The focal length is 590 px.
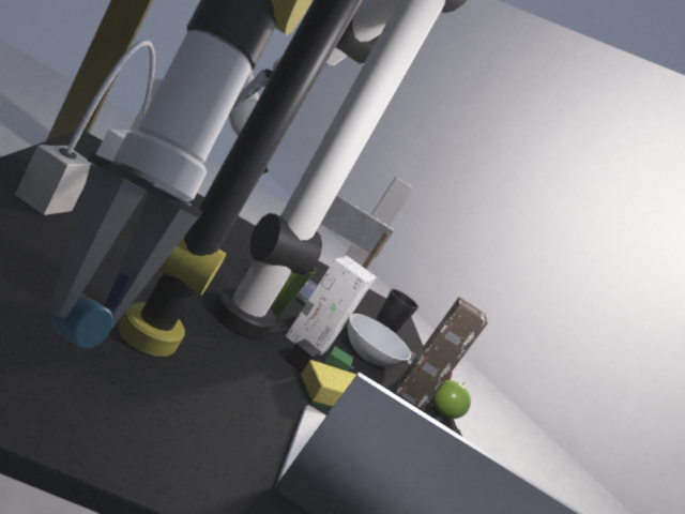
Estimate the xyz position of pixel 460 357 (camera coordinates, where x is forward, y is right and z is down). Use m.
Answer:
(1.164, 0.233, 0.198)

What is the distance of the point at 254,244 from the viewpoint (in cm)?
103.7

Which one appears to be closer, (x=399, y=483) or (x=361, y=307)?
(x=399, y=483)

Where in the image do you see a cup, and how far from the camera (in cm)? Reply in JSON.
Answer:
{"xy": [396, 311], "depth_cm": 140.3}

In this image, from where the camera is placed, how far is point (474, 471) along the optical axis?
2.211ft

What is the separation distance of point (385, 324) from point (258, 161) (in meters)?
0.742

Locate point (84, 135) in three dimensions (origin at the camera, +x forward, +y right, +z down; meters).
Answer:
(1.504, -0.659, -0.310)

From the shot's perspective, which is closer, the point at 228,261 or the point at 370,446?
the point at 370,446

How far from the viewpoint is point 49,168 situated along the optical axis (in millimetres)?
1002

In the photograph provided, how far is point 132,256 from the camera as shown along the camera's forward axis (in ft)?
1.367

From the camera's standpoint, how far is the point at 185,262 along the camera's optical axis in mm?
804

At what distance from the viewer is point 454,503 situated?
27.32 inches

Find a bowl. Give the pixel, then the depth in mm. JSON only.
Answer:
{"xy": [378, 339], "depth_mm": 1346}

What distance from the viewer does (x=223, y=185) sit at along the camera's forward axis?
0.779 metres

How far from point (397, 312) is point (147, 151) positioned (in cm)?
107.4

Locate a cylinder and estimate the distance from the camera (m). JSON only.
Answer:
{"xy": [85, 323], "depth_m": 0.381}

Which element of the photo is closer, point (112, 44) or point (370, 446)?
point (370, 446)

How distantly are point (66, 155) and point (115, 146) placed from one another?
0.152 meters

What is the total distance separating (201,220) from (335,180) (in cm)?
27.9

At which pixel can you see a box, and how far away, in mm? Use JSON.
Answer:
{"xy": [331, 303], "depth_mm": 1105}

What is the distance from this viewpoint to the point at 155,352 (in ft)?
2.746
